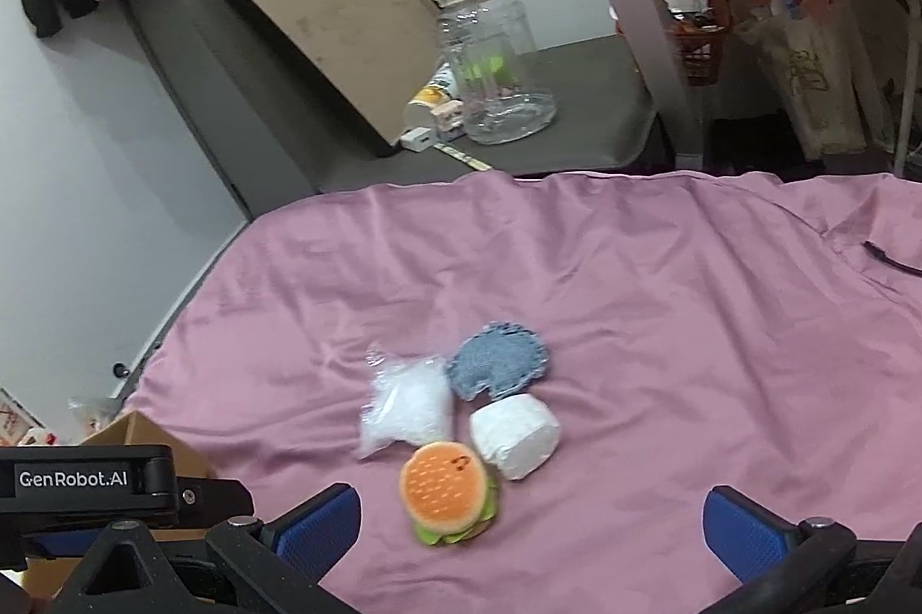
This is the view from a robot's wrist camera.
[INFO] distance camera to the purple bedsheet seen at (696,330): 31.1 centimeters
[INFO] the burger plush - width: 5.0 centimeters
[INFO] distance from camera to the burger plush: 27.4 centimeters
